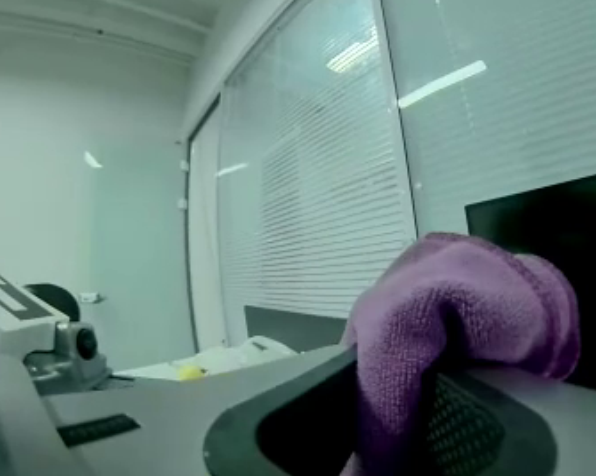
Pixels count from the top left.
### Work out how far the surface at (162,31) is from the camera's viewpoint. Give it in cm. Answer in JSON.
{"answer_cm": 236}

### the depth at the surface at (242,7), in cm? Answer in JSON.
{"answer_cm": 177}

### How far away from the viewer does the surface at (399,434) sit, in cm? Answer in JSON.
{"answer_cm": 8}

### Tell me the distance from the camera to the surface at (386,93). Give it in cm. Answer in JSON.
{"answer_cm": 62}

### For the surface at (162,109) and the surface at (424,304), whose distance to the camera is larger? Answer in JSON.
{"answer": "surface at (162,109)"}

